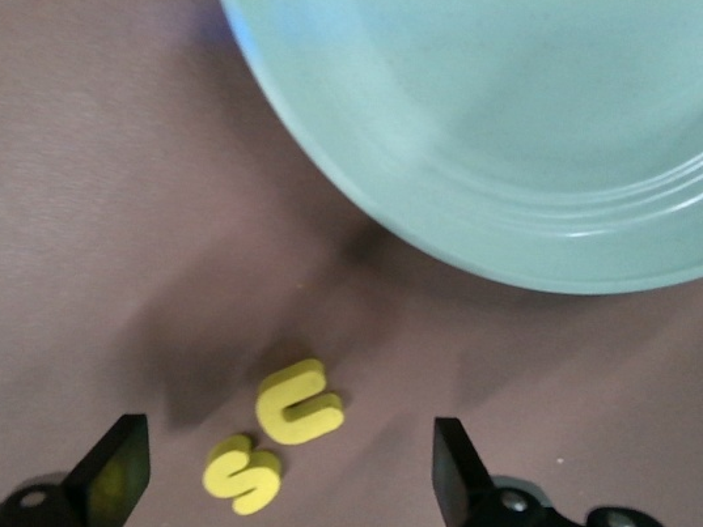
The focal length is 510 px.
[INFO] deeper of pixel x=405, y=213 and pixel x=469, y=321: Pixel x=469, y=321.
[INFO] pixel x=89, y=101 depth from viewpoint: 13 cm.
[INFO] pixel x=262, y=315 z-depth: 15 cm.
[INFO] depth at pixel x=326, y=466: 18 cm.
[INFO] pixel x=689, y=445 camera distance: 19 cm.
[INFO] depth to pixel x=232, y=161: 14 cm.
